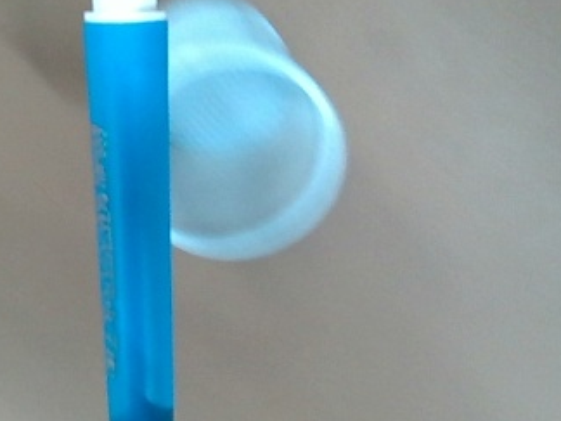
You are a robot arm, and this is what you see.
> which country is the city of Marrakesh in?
Marrakesh is in Morocco.
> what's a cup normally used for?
A cup is normally used for holding drinks.
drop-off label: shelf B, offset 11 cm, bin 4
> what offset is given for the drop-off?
11 cm
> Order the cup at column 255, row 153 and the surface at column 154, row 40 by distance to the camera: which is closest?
surface at column 154, row 40
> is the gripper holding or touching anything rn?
Can't tell, no gripper clearly visible
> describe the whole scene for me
A bright blue, pen-like object with a white end runs down the left side of the view. Behind it is a blurry, pale translucent cup-like object with a round rim. The background is a plain brownish-grey surface.
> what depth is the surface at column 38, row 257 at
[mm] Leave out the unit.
380
